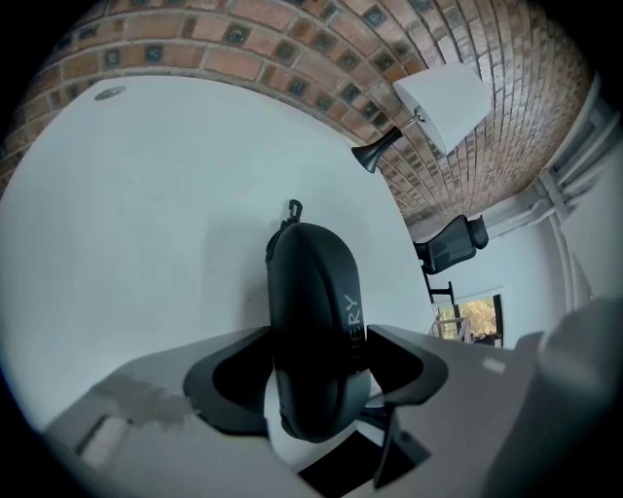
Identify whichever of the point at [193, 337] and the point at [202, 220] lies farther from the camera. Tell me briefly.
That would be the point at [202, 220].
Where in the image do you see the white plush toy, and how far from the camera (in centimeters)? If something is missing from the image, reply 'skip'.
skip
